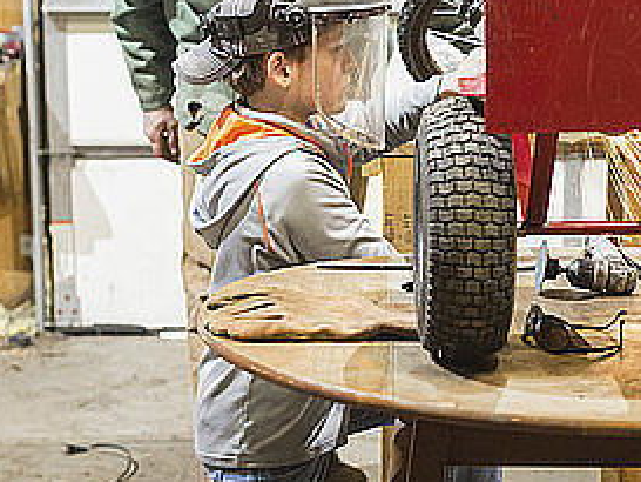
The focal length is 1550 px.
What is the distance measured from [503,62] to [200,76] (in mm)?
1284

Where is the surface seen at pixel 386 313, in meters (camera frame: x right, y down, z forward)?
(0.09, 0.09, 2.02)

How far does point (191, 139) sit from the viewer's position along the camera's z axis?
12.6 ft

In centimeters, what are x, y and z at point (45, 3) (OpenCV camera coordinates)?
(-100, -86, 574)

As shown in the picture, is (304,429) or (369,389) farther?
(304,429)

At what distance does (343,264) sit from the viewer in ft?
7.81

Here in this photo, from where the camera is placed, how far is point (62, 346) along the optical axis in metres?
5.65

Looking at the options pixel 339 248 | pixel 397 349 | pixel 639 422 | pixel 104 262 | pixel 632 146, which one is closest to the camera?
pixel 639 422

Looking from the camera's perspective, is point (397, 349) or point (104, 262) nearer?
point (397, 349)

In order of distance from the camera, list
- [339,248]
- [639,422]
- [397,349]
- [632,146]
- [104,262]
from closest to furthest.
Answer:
1. [639,422]
2. [397,349]
3. [339,248]
4. [632,146]
5. [104,262]

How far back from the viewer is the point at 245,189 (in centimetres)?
257

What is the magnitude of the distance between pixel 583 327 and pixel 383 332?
0.92ft

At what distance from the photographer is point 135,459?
4.26 meters

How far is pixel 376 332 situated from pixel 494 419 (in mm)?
361

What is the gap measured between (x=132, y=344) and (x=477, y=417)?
13.7 feet

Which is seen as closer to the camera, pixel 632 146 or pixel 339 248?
pixel 339 248

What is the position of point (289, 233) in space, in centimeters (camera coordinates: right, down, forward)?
(-5, -1, 255)

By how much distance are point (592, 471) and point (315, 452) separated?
1.68 metres

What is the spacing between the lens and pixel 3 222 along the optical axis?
5.96m

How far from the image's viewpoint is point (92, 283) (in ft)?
19.2

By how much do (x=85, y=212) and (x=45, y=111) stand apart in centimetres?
40

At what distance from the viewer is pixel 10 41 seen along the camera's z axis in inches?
226

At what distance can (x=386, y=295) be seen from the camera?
7.05ft
